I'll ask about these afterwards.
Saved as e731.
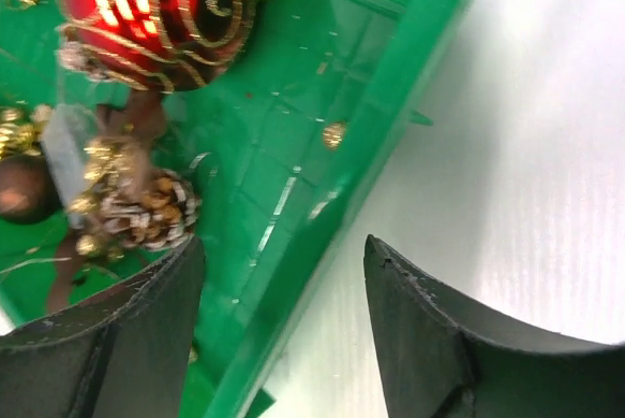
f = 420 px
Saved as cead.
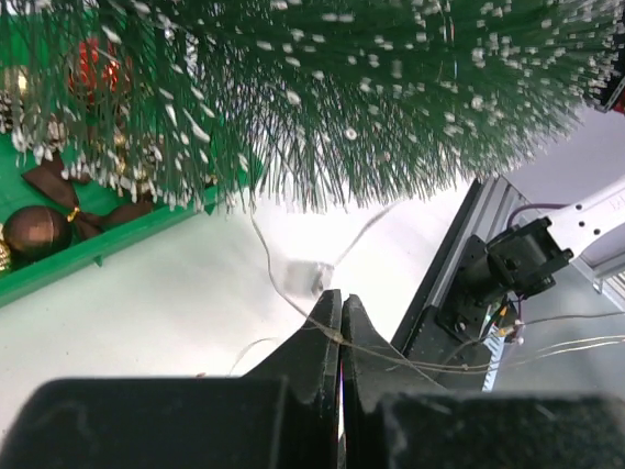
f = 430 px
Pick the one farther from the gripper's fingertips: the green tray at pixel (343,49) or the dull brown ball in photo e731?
the dull brown ball
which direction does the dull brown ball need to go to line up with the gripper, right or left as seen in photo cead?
right
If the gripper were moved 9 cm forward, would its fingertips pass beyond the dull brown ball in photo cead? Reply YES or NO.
NO
